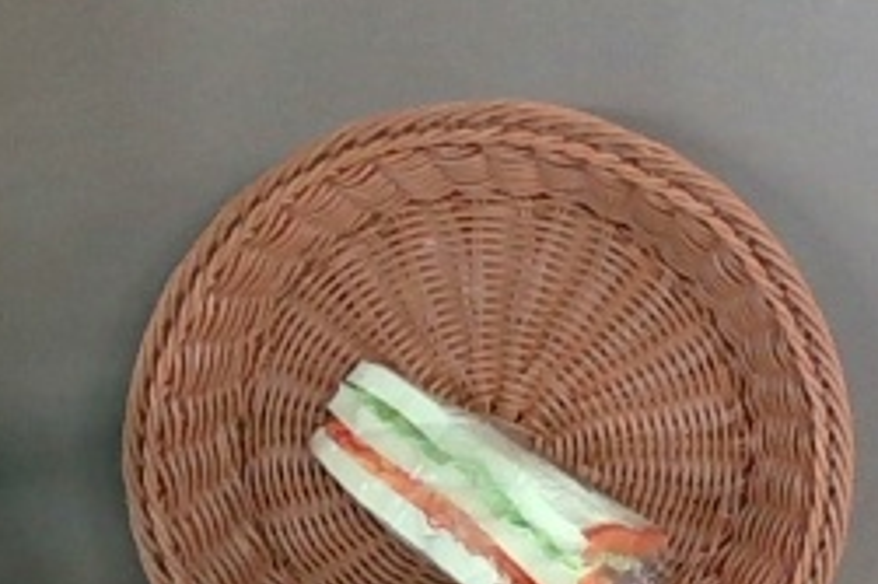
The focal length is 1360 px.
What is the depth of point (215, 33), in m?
0.564
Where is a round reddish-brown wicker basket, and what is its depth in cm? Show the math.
Pixel: (540, 264)
Endpoints: (127, 452), (851, 452)
Size in the image = 851 - 127 = 724 px
Actual size ~ 28.9 cm
Depth = focal length * actual size / size in the image = 1360 * 28.9 / 724 = 54.3 cm
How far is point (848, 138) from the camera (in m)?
0.576
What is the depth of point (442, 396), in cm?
57.4
